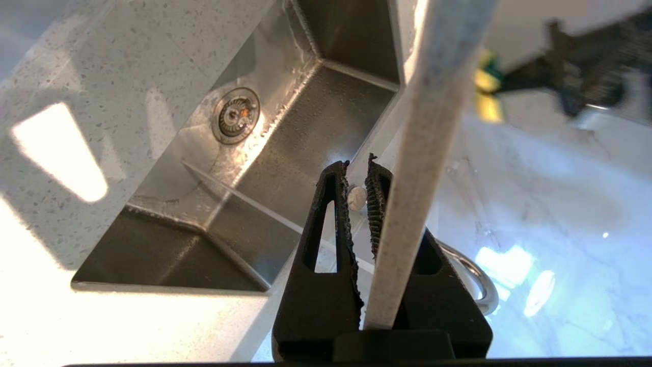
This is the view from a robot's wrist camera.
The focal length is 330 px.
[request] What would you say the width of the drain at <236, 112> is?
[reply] 12 centimeters
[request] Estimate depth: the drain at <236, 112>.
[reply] 64 centimeters, roughly.
